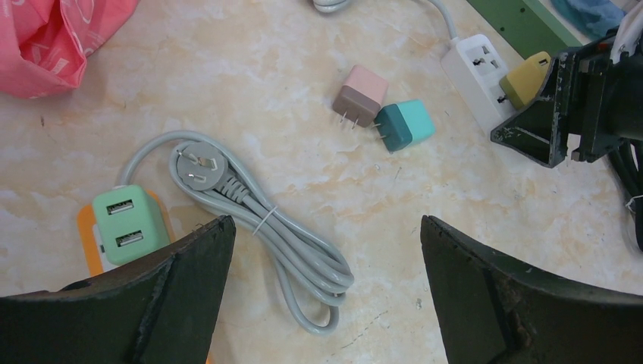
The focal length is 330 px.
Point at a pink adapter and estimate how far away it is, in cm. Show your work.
Position in the image: (363, 95)
Endpoints: (349, 119), (374, 73)
Span in pixels = √((374 − 349)² + (119 − 73)²) = 52 px
Physical span ≈ 5.0 cm
Depth = focal length × physical span / span in pixels = 330 × 5.0 / 52 = 31.7 cm
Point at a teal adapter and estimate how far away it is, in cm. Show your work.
Position in the image: (406, 125)
Endpoints: (379, 133), (428, 114)
Span in pixels = √((428 − 379)² + (133 − 114)²) = 53 px
Physical span ≈ 5.2 cm
Depth = focal length × physical span / span in pixels = 330 × 5.2 / 53 = 32.4 cm
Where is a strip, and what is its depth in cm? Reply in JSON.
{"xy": [478, 69], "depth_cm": 35.5}
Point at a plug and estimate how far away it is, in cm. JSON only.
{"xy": [528, 76], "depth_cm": 32.5}
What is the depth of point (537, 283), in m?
0.076
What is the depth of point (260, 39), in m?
0.323
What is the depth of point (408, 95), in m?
0.356
